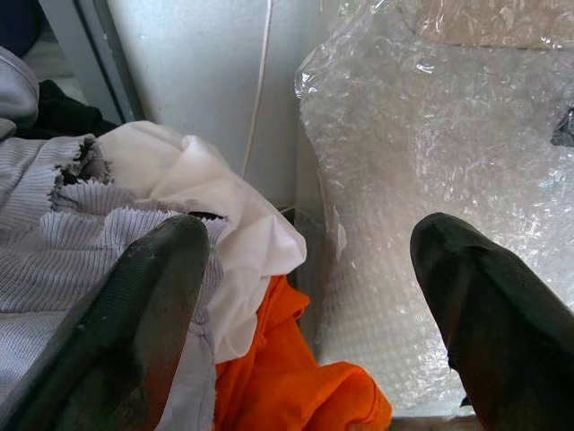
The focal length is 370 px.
Depth of the surface at (548,209) from the viewer, in mm?
Answer:
148mm
What's the z-distance of the white garment at (206,206) from the camera, in mm?
Answer:
190mm
Less than 70mm between the lens and the surface at (12,294)? (Y/N)
Answer:
N
So which is further, the surface at (413,185) or the surface at (197,275)?
Answer:
the surface at (413,185)
In this image, which is closer: the surface at (368,90) or the surface at (205,20)?
Answer:
the surface at (368,90)
Say the depth of the surface at (99,177). Give it in mm.
Answer:
175mm
